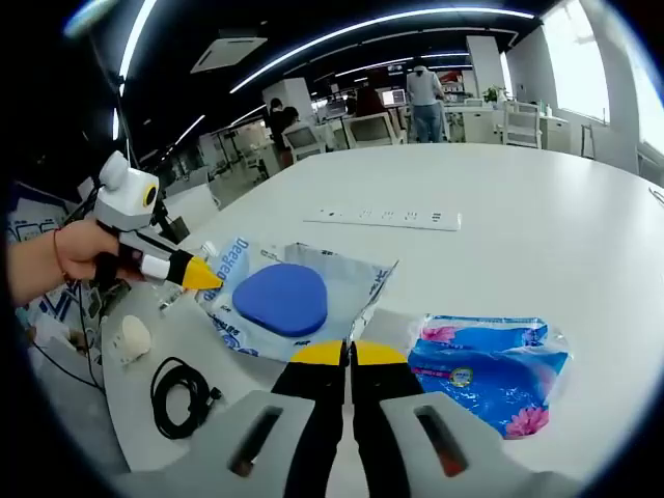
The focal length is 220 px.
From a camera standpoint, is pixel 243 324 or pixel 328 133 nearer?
pixel 243 324

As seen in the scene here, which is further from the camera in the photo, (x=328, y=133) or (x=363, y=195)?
(x=328, y=133)

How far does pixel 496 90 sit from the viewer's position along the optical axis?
185.6 centimetres

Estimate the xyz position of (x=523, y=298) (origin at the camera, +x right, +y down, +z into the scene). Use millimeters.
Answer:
(188, 58, 164)

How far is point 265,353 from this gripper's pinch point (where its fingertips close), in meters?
0.089

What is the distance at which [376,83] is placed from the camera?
2547mm

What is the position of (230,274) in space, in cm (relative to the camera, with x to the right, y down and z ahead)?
(-12.9, 3.7, 22.9)

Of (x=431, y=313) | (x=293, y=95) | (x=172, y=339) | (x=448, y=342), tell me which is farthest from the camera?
(x=293, y=95)

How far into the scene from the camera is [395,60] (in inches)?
147.17

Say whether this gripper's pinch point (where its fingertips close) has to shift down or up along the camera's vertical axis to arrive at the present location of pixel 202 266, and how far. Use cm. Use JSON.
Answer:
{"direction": "up", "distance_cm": 2.9}

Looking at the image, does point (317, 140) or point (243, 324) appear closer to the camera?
point (243, 324)

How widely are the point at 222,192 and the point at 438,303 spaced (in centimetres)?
498.9

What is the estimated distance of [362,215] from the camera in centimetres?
39.2

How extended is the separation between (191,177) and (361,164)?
9.663ft

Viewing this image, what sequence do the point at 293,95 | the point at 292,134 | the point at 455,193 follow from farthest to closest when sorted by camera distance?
the point at 293,95 → the point at 292,134 → the point at 455,193

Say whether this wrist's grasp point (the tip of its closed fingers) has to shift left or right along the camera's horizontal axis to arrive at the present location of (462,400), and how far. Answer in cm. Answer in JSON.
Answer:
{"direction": "right", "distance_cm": 7.5}

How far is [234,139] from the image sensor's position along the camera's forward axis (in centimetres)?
448.3

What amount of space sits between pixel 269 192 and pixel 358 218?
17.11 inches

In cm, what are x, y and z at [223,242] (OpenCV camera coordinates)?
(-28.3, 0.0, 46.8)

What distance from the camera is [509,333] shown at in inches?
5.30

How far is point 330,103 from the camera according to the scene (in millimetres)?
3125

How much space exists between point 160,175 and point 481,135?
20.250ft

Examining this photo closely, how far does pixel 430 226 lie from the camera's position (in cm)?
31.0

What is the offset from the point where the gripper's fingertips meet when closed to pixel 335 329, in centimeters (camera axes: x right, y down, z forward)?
(-1.7, 1.1, 3.1)

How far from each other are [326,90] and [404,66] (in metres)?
1.274

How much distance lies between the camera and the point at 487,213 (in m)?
0.298

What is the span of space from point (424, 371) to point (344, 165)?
69.5 centimetres
